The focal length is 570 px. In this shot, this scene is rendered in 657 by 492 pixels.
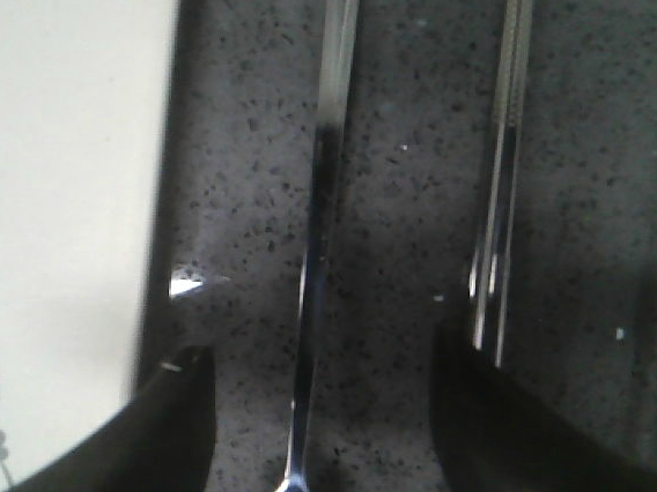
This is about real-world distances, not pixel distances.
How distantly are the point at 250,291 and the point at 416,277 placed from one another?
47 millimetres

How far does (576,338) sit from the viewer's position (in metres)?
0.166

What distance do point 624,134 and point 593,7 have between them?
3.6 cm

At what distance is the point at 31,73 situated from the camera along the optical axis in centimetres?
14.9

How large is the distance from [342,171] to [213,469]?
9.2 centimetres

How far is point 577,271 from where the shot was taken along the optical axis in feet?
0.537

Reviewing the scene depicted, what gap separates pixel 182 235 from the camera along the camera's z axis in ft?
0.514

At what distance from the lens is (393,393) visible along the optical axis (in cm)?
16.4

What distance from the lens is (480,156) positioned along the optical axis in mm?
159

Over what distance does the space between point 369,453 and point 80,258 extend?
0.320 feet

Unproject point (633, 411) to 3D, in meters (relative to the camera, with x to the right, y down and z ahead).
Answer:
(0.087, 0.048, 0.168)

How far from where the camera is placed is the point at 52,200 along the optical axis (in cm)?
15.2

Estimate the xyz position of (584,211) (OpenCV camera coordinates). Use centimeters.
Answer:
(7.2, -1.0, 16.2)

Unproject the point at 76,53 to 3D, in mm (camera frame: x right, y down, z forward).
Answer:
(-66, -51, 149)

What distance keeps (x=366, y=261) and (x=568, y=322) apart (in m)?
0.060

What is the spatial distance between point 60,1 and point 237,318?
9.6 centimetres

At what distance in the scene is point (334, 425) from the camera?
16.4 cm

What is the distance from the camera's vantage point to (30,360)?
15.6 cm
